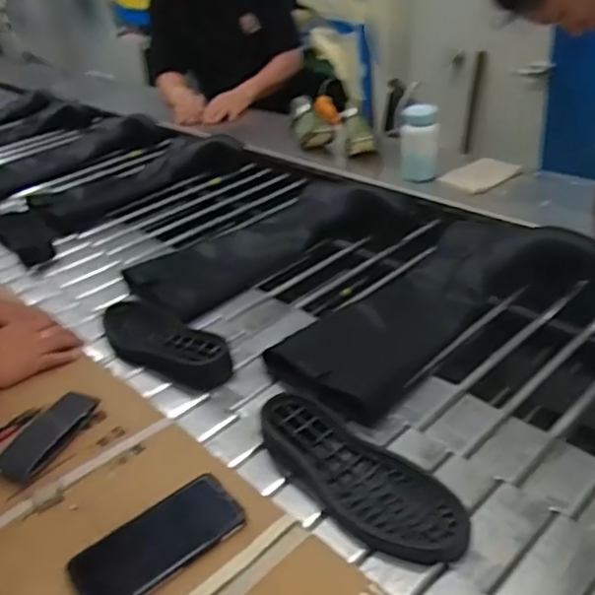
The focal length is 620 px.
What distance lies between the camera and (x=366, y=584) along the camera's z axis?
0.556 meters

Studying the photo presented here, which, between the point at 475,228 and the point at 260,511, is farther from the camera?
the point at 475,228

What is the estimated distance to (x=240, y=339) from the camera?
0.924 metres

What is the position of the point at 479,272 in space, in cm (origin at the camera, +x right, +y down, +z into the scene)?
(27.9, -3.9, 94.8)

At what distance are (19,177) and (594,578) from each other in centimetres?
152.6

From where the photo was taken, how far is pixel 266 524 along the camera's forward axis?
612 millimetres

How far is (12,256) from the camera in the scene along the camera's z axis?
1.226 meters

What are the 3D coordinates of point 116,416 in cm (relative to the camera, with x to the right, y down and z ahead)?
(-22.2, 14.5, 75.6)

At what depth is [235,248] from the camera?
1.102m

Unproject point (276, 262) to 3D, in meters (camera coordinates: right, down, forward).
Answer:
(-0.038, -0.062, 1.094)

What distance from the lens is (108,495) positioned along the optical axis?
653 millimetres

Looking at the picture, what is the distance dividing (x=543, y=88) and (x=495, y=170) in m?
0.219

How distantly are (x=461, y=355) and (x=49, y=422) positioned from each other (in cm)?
53.8

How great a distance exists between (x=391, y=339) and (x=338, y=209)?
14.46 inches

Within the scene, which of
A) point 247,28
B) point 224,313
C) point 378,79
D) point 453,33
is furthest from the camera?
point 247,28

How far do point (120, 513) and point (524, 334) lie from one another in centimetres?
60.3

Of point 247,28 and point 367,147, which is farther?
point 247,28

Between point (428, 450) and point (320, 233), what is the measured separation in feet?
1.798

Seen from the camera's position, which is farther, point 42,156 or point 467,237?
point 42,156

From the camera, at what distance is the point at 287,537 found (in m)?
0.593

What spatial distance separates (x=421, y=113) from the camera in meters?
1.204

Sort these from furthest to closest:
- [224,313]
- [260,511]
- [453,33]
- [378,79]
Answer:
[378,79] → [453,33] → [224,313] → [260,511]

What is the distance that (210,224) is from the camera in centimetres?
137.4
